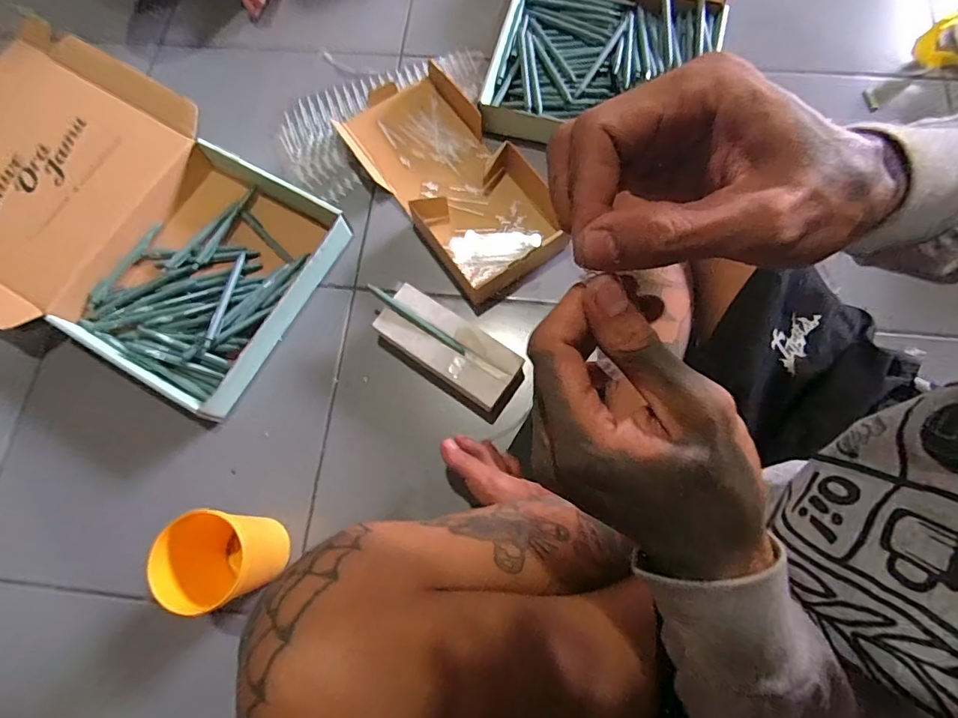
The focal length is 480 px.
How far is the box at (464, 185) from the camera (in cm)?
66.7
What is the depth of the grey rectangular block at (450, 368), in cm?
60.6
